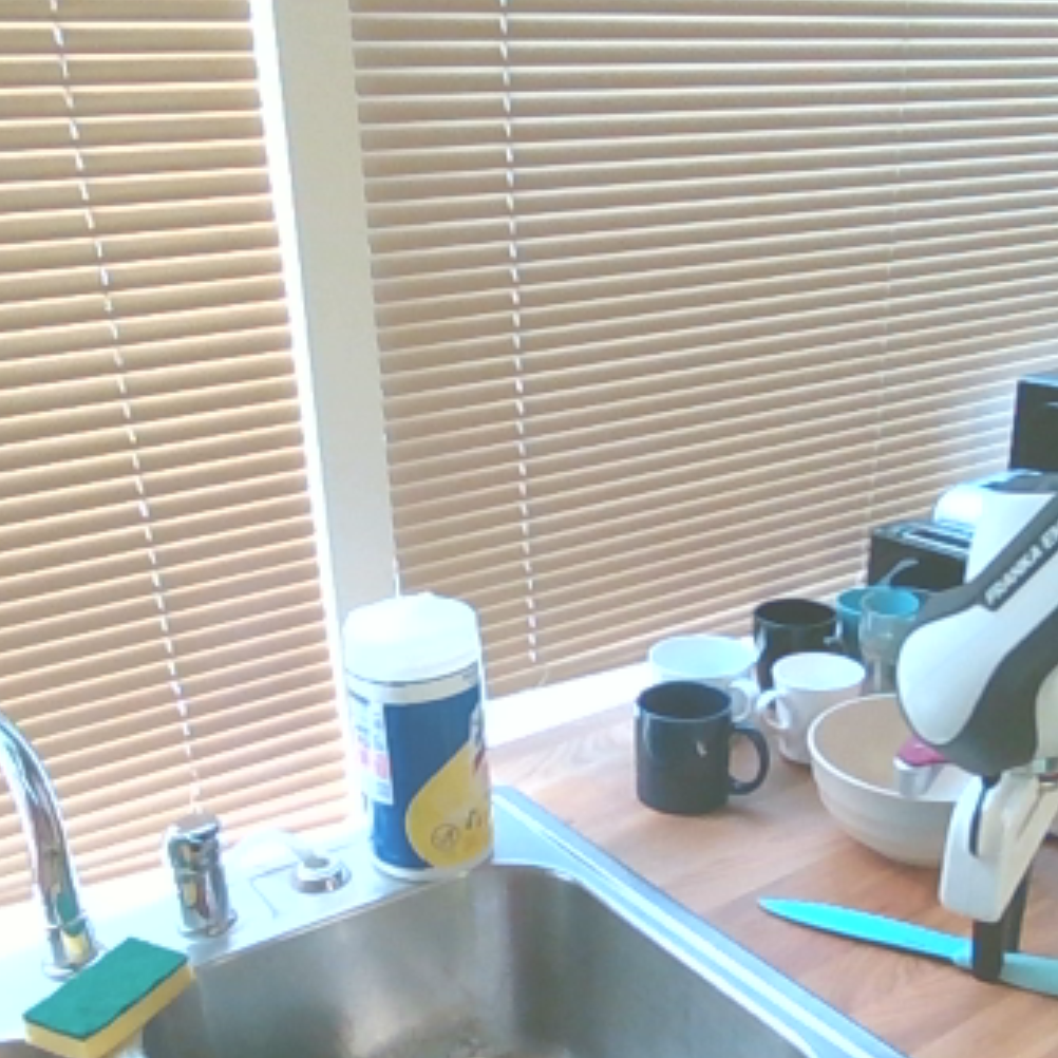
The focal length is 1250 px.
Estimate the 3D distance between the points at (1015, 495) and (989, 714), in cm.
16.2
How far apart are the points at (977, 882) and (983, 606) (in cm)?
21.0
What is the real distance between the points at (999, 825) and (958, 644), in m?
0.16
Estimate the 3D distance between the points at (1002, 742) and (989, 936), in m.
0.27
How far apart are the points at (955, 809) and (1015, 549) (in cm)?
21.2
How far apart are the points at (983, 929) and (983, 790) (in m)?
0.16
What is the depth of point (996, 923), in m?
0.84
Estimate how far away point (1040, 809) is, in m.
0.81
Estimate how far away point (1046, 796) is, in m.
0.82
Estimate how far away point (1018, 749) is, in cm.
64.1
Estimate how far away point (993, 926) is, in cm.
84.0
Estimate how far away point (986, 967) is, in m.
0.86
